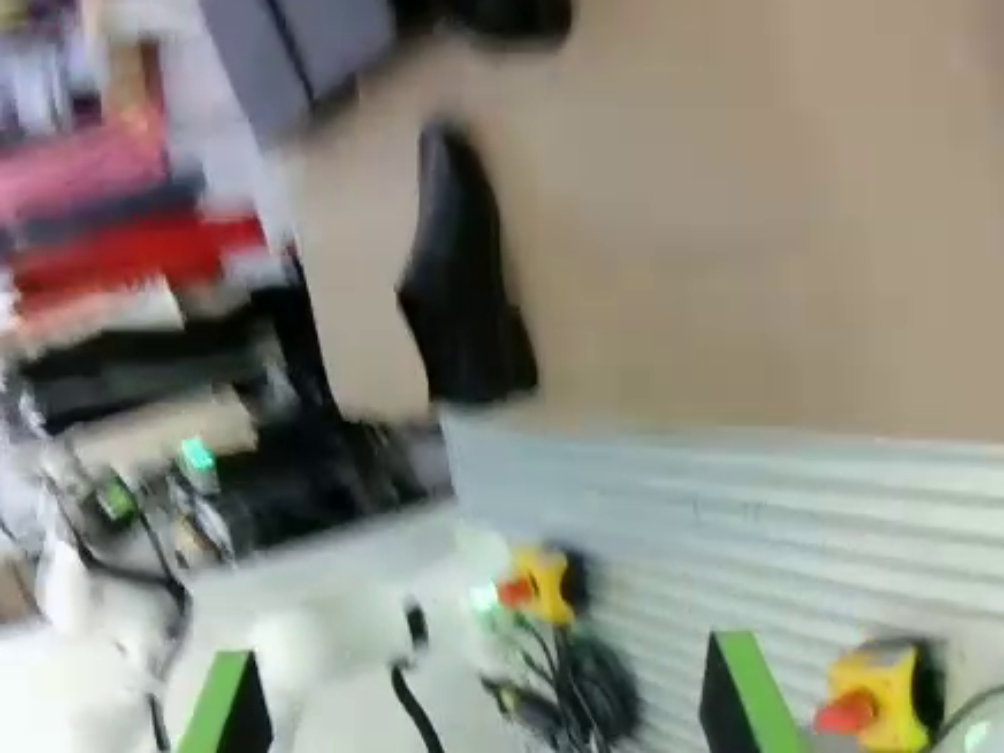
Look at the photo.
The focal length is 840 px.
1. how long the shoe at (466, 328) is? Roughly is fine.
257 mm
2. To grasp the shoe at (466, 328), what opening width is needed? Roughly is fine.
90 mm
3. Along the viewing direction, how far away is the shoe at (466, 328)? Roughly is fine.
726 mm
